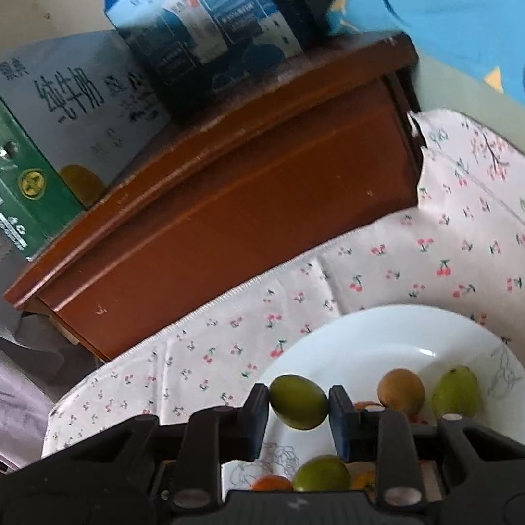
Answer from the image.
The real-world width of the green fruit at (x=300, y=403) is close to 2.6 cm.
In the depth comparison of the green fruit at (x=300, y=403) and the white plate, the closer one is the green fruit.
